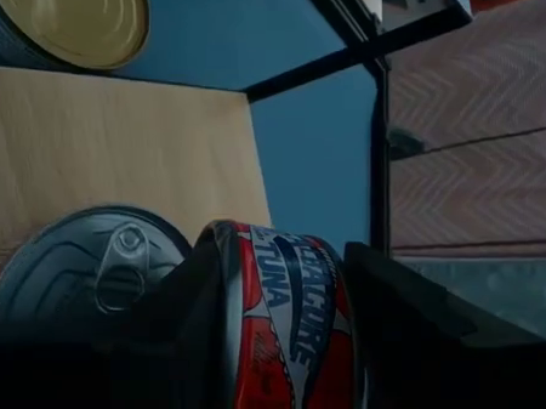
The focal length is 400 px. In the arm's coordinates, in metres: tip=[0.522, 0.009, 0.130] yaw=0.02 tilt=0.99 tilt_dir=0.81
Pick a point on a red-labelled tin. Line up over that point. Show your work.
Red-labelled tin: pixel (285, 318)
Spot straight below the gripper: (287, 259)
Offset right in the image ≈ -0.017 m
Offset up in the image ≈ -0.015 m
Image right, in the arm's axes = (cos(yaw), sin(yaw)) = (cos(0.02), sin(0.02)) = (1.000, 0.020)
Image up, in the arm's axes = (-sin(yaw), cos(yaw)) = (-0.020, 1.000)
Move = offset right × image right + offset up × image up = -0.017 × (1.000, 0.020) + (-0.015) × (-0.020, 1.000) = (-0.017, -0.015) m
Target = tip + move = (0.522, 0.009) + (-0.017, -0.015) = (0.505, -0.006) m
Distance to move = √((-0.017)² + (-0.015)²) = 0.023 m
Lined up to begin with (within 0.02 m)? 0.023 ≥ 0.02, so no
